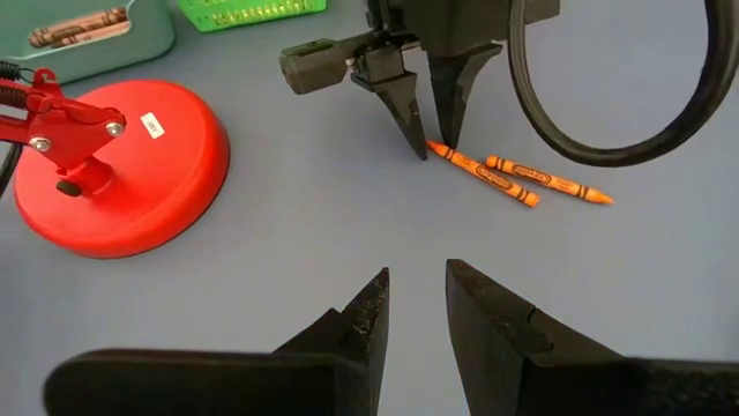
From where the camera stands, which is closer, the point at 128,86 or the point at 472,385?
the point at 472,385

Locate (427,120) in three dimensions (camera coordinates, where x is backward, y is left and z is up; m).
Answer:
(-0.302, -0.045, 0.073)

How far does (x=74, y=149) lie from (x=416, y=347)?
23.7 cm

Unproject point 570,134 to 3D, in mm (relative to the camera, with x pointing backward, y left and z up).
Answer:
(-291, -155, 60)

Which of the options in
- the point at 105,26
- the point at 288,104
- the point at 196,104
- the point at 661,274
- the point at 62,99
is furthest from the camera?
the point at 105,26

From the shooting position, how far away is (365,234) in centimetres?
26.1

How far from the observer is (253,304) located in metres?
0.24

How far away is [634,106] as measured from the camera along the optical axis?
0.984ft

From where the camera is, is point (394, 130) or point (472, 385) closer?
point (472, 385)

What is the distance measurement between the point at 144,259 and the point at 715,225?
0.39 meters

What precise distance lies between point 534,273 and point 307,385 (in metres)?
0.24

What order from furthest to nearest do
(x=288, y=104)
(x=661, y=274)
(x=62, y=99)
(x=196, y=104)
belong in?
(x=288, y=104) → (x=196, y=104) → (x=661, y=274) → (x=62, y=99)

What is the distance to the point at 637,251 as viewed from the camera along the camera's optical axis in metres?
0.25

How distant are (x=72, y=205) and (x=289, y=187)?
0.14 m

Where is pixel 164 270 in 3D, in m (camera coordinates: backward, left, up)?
(-0.255, 0.143, -0.041)

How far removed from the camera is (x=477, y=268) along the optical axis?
247 mm

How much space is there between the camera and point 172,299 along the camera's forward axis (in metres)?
0.25

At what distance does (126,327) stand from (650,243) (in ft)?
1.15

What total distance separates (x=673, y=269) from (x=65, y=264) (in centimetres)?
41.3

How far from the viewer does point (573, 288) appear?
0.784 ft

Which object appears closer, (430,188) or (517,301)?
(517,301)

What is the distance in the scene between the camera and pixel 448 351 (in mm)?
226

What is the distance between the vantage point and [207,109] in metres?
0.29
